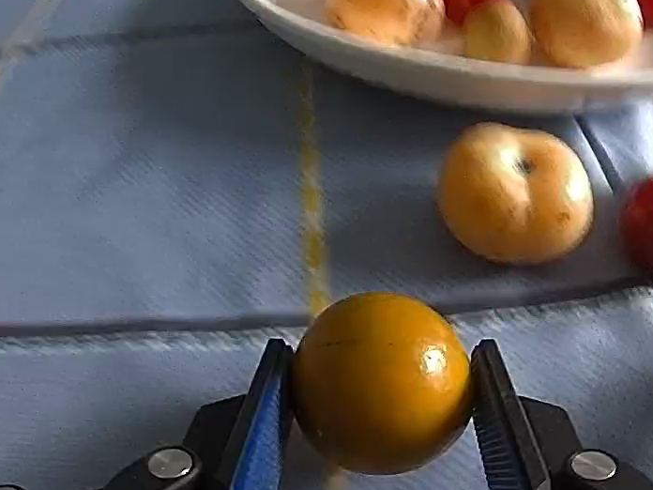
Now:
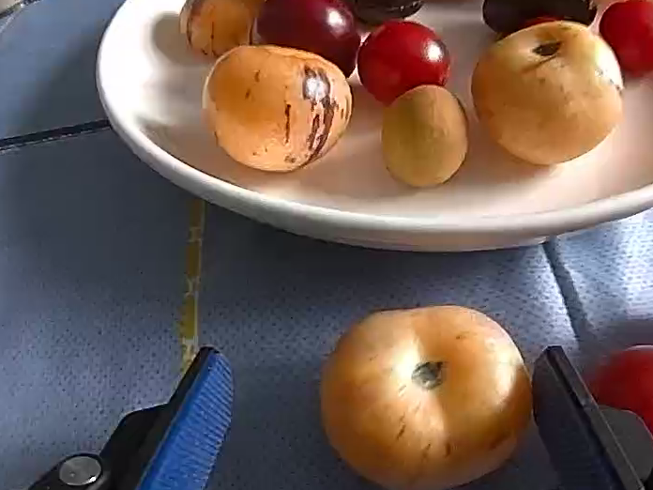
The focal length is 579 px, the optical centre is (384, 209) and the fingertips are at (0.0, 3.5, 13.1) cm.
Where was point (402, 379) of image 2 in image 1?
[505, 164]
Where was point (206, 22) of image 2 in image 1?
out of view
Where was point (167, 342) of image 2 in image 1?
[288, 171]
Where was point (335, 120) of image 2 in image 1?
[432, 17]
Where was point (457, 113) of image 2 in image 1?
[521, 20]
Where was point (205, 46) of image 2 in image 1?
out of view
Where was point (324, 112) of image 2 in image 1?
[426, 9]
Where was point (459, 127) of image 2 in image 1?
[523, 29]
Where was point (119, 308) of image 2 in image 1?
[241, 147]
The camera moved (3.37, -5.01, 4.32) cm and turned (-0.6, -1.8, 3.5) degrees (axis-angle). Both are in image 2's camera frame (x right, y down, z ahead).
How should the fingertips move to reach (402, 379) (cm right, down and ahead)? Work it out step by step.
Same point in image 1: (505, 164)
Lens distortion: small
Corrected for the turn = (505, 164) rotated by (0.6, 1.8, -3.5) degrees = (521, 150)
Parallax in y = 150 − 379 = -229 px
Pixels from centre = 150 − 209 = -59 px
Depth = (focal length × move down − pixels from centre × move ahead) / parallax = (579 × (-5.01) − (-59) × 4.32) / (-229) = (-2900.79 − (-254.88)) / (-229) = -2645.91 / (-229) = 11.6 cm
Right of the camera = (x − centre x) × depth / focal length = (402 − 384) × 11.6 / 579 = 0.4 cm
Down from the camera = (y − centre y) × depth / focal length = (379 − 209) × 11.6 / 579 = 3.4 cm
Offset = (right, down, depth) − fingertips = (0.4, 3.4, 11.6) − (0.0, 3.5, 13.1) = (0.4, -0.1, -1.5) cm
Between the fingers? yes
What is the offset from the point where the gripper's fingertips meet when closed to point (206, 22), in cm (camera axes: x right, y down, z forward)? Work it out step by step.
Same point in image 1: out of view, so can't triangulate
Depth ≈ 21.5 cm
Right of the camera ≈ -7.1 cm
Down from the camera ≈ -7.5 cm
Offset = (right, down, depth) − fingertips = (-7.1, -7.5, 21.5) − (0.0, 3.5, 13.1) = (-7.1, -11.0, 8.4) cm
Between the fingers? no
